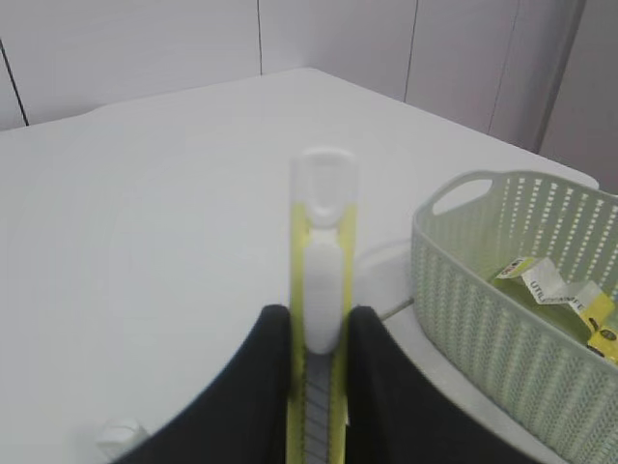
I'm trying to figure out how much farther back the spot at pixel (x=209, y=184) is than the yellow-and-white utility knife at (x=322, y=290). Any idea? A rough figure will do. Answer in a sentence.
The camera's distance to the spot at pixel (x=209, y=184) is greater than its distance to the yellow-and-white utility knife at (x=322, y=290) by 450 millimetres.

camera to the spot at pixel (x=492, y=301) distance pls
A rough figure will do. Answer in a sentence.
From the lens, the spot at pixel (x=492, y=301) is about 265 millimetres away.

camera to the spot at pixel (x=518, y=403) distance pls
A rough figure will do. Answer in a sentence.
By my estimate, the spot at pixel (x=518, y=403) is 282 millimetres from the camera.

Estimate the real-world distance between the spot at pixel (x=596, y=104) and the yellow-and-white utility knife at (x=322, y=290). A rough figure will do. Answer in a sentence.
The spot at pixel (x=596, y=104) and the yellow-and-white utility knife at (x=322, y=290) sit about 1635 millimetres from each other.

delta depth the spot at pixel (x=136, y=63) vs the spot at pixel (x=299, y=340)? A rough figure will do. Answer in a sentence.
Behind the spot at pixel (x=299, y=340), at a greater camera distance, sits the spot at pixel (x=136, y=63), by 662 millimetres.

